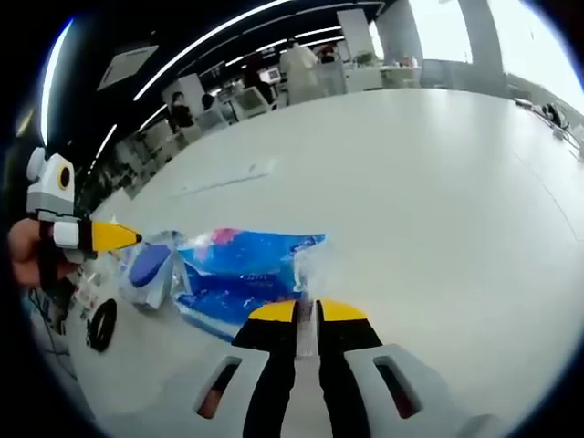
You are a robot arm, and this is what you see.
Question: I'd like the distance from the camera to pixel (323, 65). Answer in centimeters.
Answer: 107.9 cm

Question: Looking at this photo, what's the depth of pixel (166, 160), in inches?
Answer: 147.1 in

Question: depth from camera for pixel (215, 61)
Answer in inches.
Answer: 143.1 in

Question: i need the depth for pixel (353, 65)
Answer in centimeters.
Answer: 245.6 cm

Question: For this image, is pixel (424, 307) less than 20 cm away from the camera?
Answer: yes

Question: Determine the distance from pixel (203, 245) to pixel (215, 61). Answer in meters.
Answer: 5.872 m

